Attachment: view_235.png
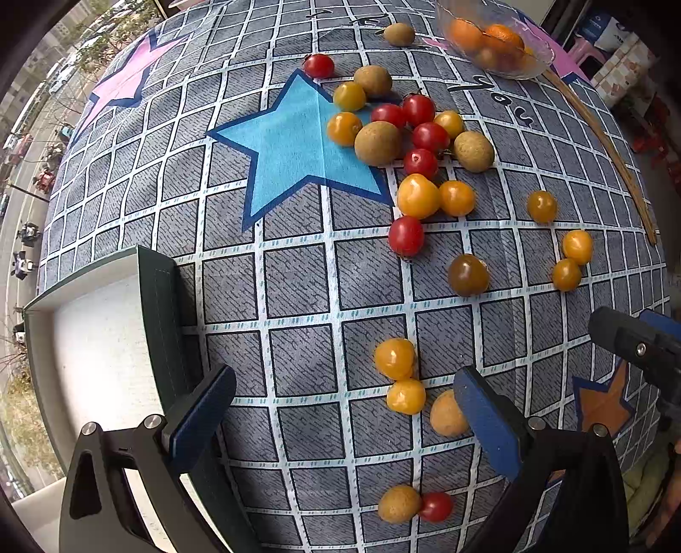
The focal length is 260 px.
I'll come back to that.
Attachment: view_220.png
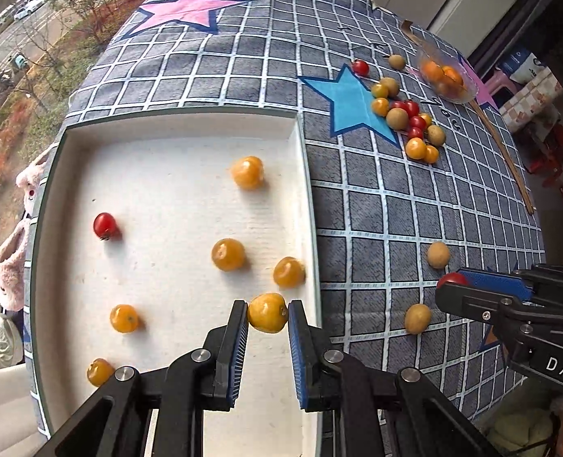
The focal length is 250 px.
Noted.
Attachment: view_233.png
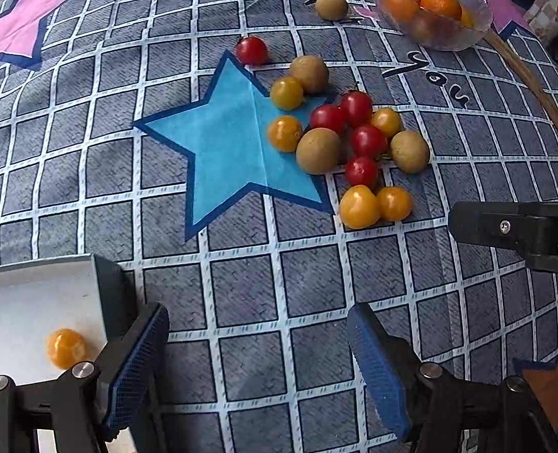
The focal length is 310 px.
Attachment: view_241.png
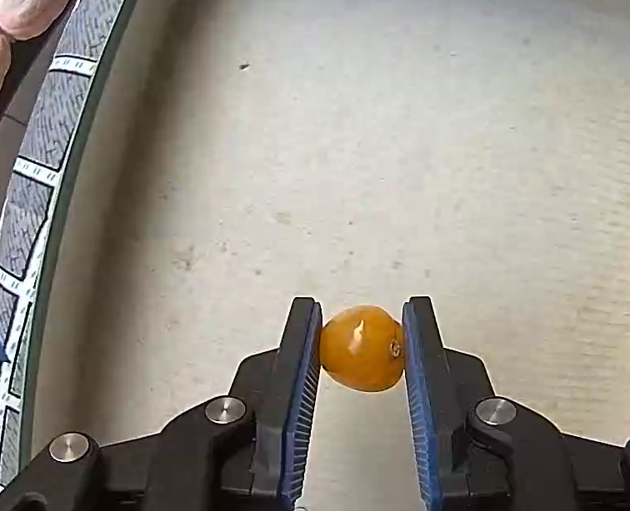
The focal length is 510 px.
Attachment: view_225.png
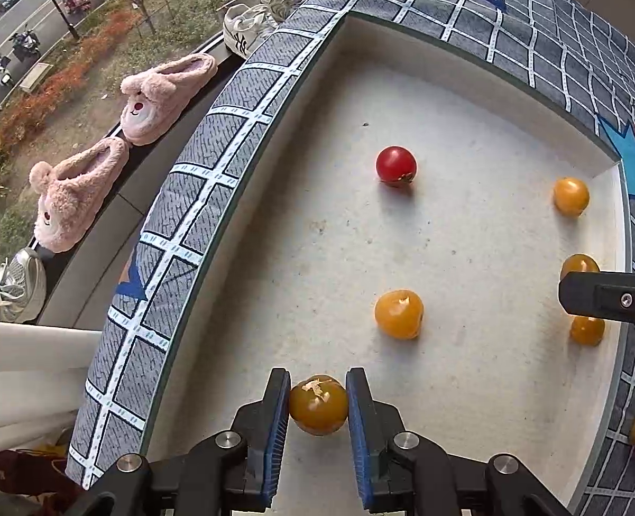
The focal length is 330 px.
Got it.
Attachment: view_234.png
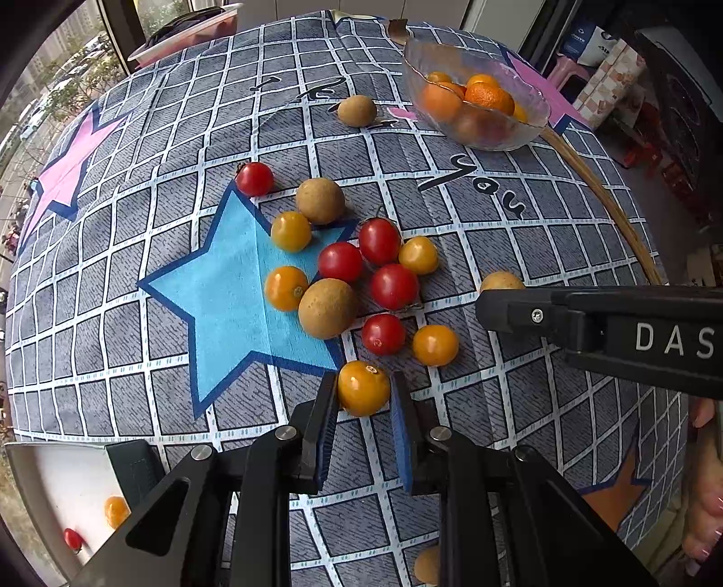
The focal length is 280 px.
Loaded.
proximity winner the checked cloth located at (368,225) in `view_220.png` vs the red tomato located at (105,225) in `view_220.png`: red tomato
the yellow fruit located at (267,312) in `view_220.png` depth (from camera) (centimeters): 10.8
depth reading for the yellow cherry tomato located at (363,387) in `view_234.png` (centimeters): 11.0
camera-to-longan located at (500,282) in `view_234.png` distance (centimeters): 12.6
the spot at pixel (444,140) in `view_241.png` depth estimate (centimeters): 16.4
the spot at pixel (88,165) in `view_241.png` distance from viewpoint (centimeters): 14.2
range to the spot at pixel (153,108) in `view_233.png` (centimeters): 19.2
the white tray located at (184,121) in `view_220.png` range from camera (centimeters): 18.8
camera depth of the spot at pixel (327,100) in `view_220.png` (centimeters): 25.2
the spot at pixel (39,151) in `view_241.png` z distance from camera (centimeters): 17.6
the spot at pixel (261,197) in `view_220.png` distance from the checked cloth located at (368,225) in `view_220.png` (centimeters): 9.7
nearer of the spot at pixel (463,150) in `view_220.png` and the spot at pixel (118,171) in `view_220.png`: spot at pixel (118,171) in `view_220.png`
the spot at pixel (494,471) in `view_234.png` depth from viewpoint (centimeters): 6.5
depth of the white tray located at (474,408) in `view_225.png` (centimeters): 13.5
